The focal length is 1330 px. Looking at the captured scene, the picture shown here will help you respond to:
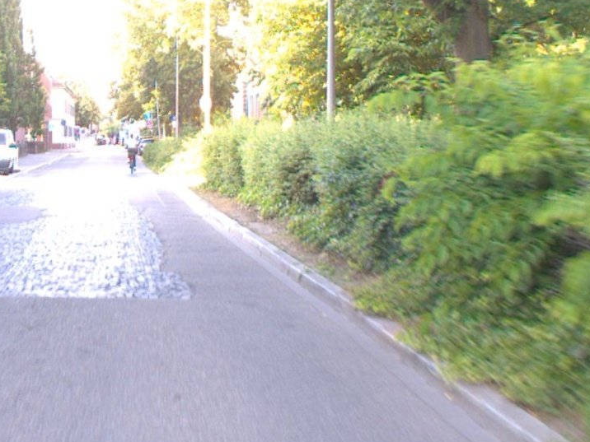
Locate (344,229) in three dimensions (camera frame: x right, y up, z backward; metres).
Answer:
(0.61, -0.09, -16.75)

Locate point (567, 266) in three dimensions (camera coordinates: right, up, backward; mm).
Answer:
(1692, -263, -8580)

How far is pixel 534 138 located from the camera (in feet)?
29.7

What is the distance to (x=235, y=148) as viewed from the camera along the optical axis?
114ft

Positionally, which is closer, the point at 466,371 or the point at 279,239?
the point at 466,371

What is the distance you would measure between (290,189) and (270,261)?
552cm

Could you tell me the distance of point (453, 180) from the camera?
10.0 metres

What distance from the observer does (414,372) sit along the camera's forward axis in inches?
366

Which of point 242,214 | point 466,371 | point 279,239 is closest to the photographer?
point 466,371

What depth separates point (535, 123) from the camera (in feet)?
29.4

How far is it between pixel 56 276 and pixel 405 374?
7384 millimetres

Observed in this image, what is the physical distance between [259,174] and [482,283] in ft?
63.4

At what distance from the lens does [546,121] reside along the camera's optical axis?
8.47 meters

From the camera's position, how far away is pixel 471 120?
389 inches

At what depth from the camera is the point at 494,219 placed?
8.99 m

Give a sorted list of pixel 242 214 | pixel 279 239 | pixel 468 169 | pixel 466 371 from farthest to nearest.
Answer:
pixel 242 214
pixel 279 239
pixel 468 169
pixel 466 371

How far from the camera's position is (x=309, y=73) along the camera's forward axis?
42174 millimetres

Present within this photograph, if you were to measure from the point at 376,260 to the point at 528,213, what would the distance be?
581 cm

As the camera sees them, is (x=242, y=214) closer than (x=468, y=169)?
No

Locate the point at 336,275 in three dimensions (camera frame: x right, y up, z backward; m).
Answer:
(0.45, -0.56, -14.72)

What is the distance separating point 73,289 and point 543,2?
44.0ft

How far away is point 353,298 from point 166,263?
567 centimetres
